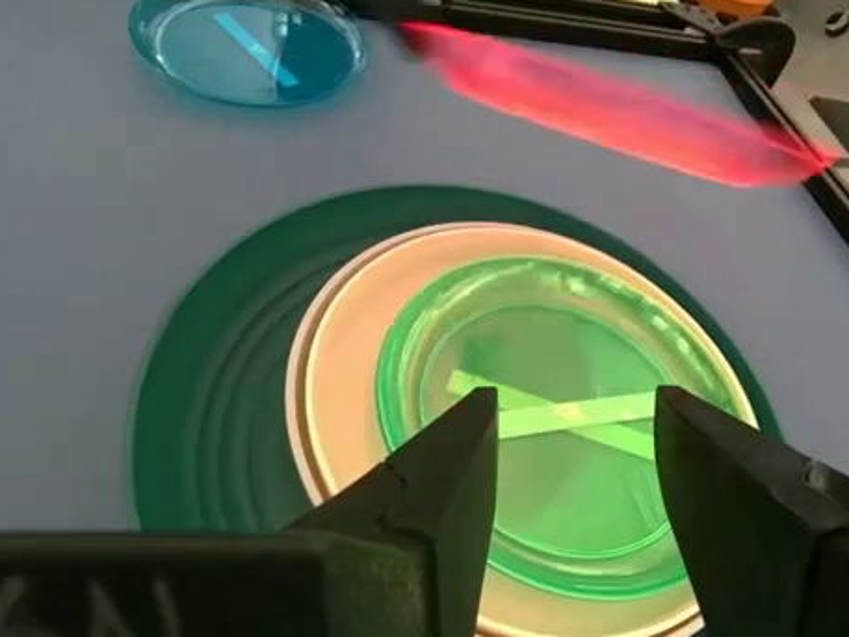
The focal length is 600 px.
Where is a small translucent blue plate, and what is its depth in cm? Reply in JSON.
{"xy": [242, 32], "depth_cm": 43.9}
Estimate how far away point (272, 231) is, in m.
0.252
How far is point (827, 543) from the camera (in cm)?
5.7
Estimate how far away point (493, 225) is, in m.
0.290
